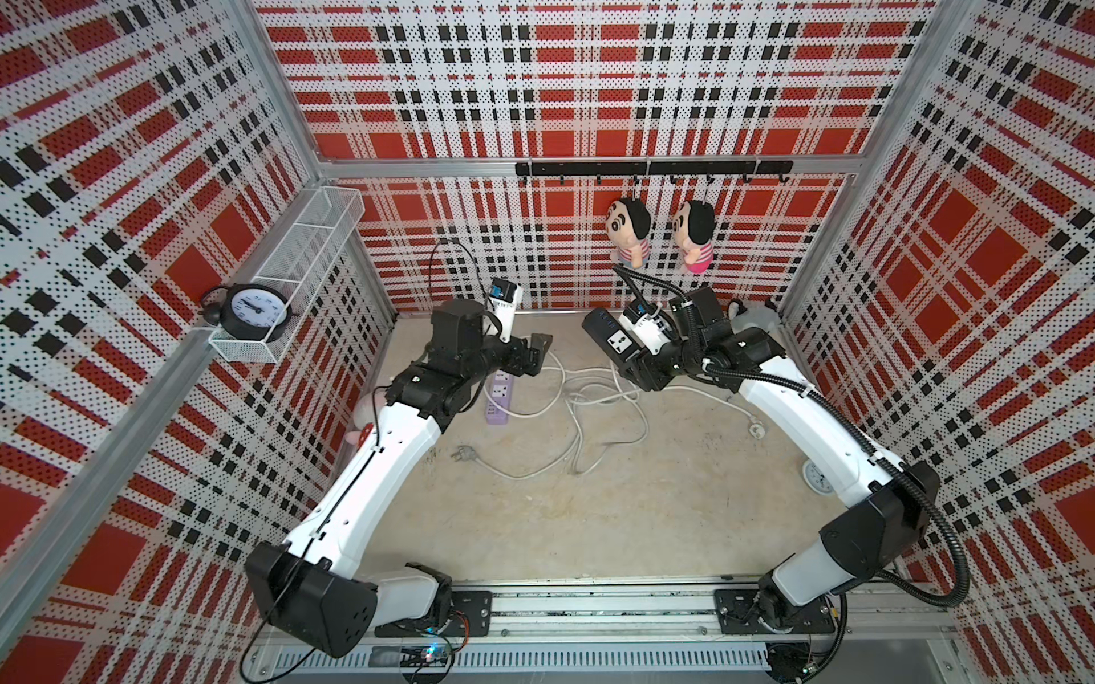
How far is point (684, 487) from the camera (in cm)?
89.9
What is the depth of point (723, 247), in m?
1.121
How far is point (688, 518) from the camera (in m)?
0.863
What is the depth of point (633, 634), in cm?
73.6
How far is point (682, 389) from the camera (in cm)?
105.5
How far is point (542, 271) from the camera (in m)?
1.192
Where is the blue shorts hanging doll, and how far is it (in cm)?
(628, 222), 92.6 cm
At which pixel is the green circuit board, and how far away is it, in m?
(441, 653), 0.700 m
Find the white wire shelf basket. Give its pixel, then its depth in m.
(331, 217), 0.902 m
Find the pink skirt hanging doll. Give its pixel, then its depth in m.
(694, 226), 0.942 m
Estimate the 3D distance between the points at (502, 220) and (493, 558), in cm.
77.3
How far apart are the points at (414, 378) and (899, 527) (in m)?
0.556
